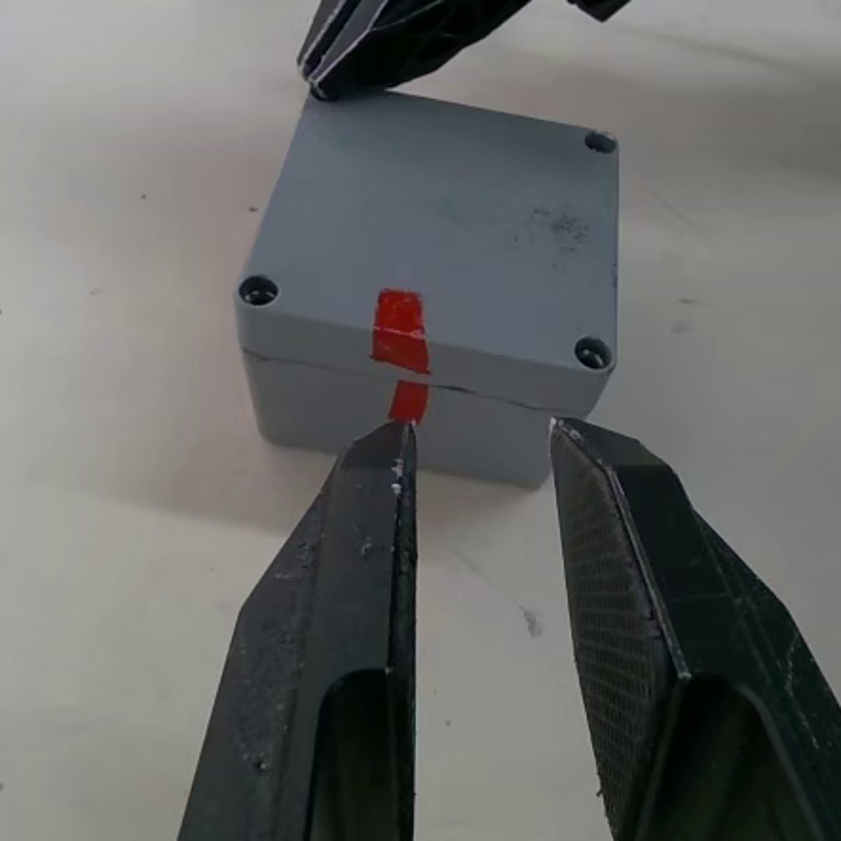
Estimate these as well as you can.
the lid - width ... 75 mm.
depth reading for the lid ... 158 mm.
